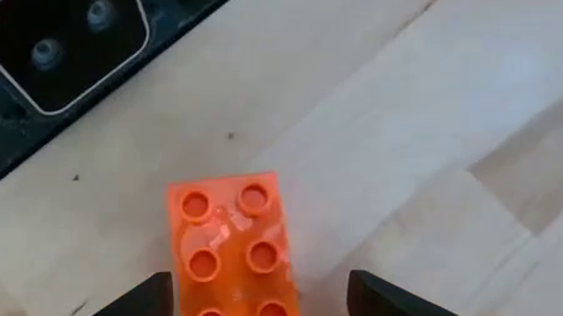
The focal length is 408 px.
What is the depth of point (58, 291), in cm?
12.7
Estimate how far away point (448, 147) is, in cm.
13.8
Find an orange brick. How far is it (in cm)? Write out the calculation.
Position in the image: (235, 292)
Edges: (180, 303), (297, 288)
Apparent span = √((297 − 180)² + (303 − 288)²) = 118 px
True span ≈ 3.1 cm
Distance from the camera = focal length × true span ÷ apparent span = 408 × 3.1 ÷ 118 = 10.7 cm
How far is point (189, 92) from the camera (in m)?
0.140
